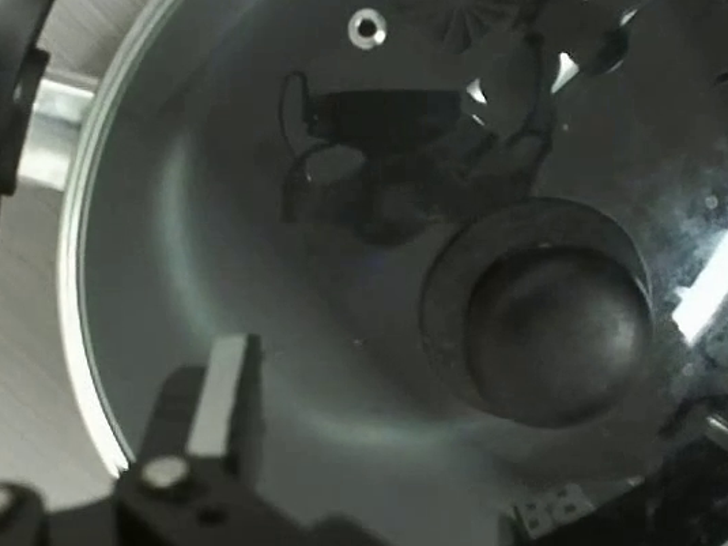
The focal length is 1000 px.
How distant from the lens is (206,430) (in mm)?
128

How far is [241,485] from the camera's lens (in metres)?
0.114

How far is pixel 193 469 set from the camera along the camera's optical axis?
0.116 m

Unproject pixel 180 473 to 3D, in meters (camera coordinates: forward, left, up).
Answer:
(0.114, 0.021, -0.023)

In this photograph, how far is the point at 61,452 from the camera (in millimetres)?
396

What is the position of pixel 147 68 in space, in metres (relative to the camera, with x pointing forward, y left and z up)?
(0.280, 0.061, 0.058)

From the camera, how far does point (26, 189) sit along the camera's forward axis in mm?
367

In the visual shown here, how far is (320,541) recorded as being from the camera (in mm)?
97

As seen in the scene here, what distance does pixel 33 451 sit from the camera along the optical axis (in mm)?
395

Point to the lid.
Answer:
[285,282]

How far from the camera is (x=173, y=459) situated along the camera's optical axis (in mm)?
118
